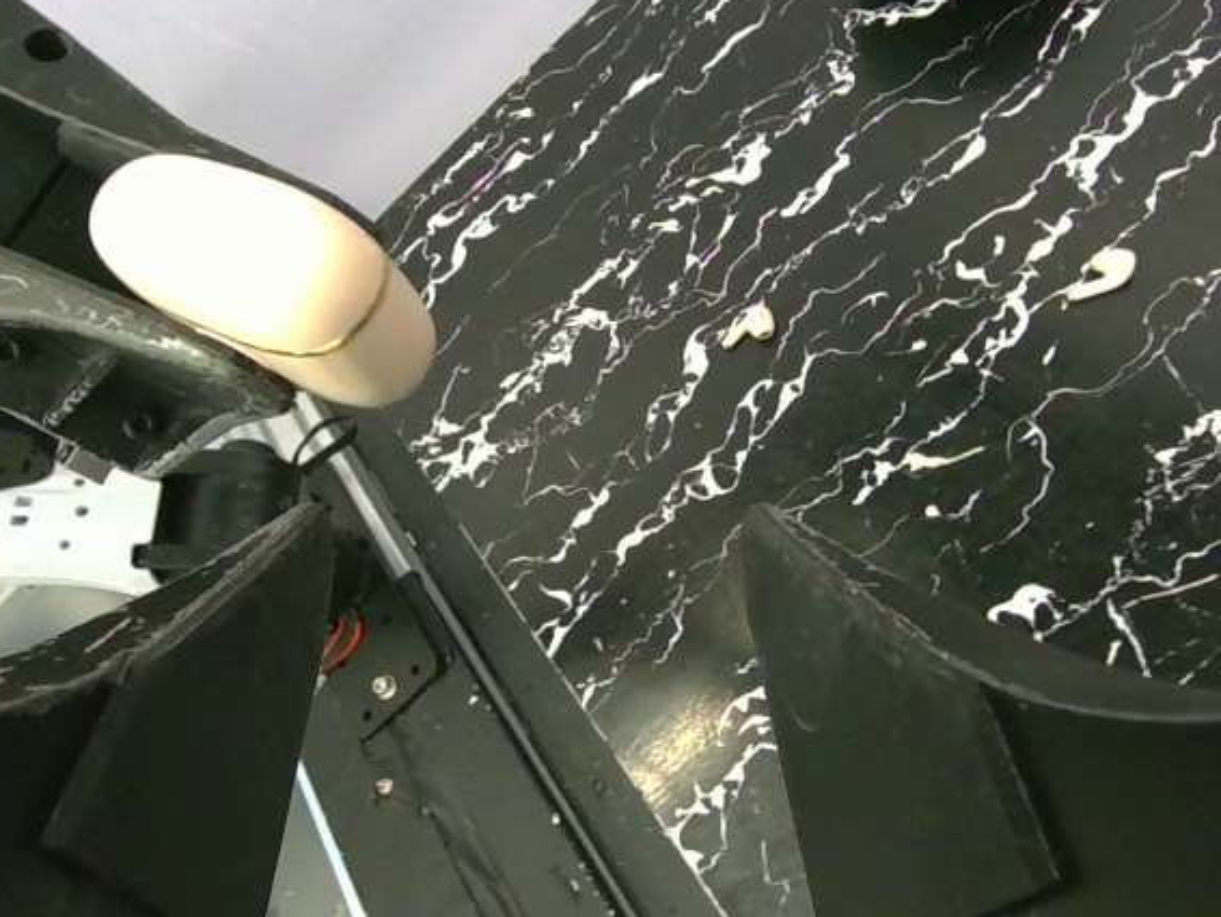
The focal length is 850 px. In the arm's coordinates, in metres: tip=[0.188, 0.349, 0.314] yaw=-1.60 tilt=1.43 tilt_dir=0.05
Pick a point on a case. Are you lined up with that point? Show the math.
Case: at (251, 272)
Going straight down, the gripper lands at: (858, 754)
Error right in the picture ≈ -0.012 m
Error up in the picture ≈ 0.018 m
Picture right, in the arm's axes = (cos(yaw), sin(yaw)) = (cos(-1.60), sin(-1.60)) = (-0.029, -1.000)
Picture up, in the arm's axes = (-sin(yaw), cos(yaw)) = (1.000, -0.029)
Move = error right · picture right + error up · picture up = -0.012 · (-0.029, -1.000) + 0.018 · (1.000, -0.029) = (0.018, 0.011) m
New position = tip + move = (0.188, 0.349) + (0.018, 0.011) = (0.206, 0.360) m
Distance to move = √(0.018² + 0.011²) = 0.021 m
Lined up (within 0.02 m)? 0.021 ≥ 0.02, so no
